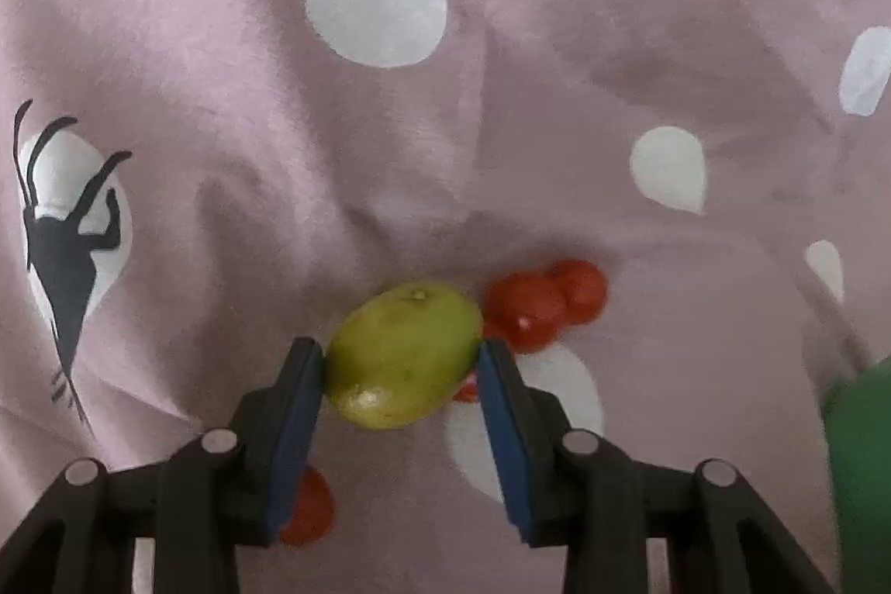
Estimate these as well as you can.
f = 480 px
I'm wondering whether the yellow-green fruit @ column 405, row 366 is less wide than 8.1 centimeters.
yes
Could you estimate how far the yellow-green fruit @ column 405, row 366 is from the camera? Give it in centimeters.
About 11.2 centimeters from the camera.
